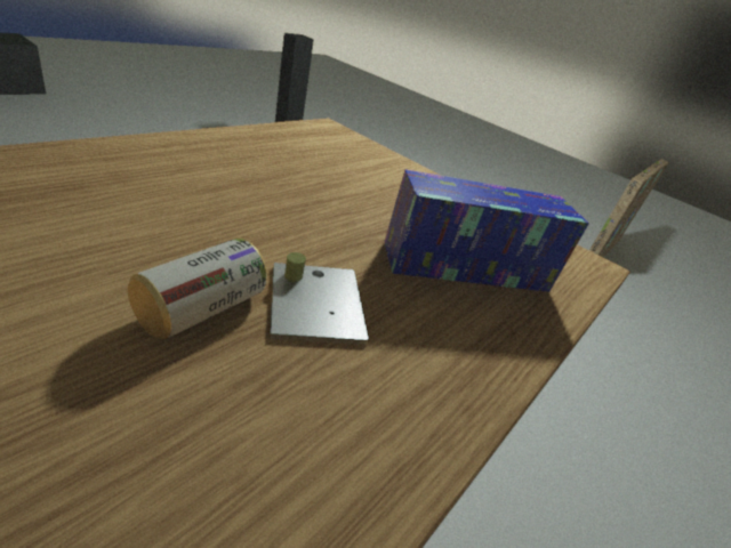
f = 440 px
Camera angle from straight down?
about 56 deg
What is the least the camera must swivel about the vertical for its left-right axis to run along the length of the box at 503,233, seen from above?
about 6 deg
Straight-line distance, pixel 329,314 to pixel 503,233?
about 26.1 centimeters
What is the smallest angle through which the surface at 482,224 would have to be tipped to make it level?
about 90 deg
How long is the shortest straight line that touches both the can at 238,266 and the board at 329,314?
about 1.4 centimeters
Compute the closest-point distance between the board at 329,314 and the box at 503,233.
about 5.9 centimeters
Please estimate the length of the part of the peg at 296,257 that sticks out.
about 2.7 centimeters
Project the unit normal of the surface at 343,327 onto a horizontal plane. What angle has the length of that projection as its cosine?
about 90 deg
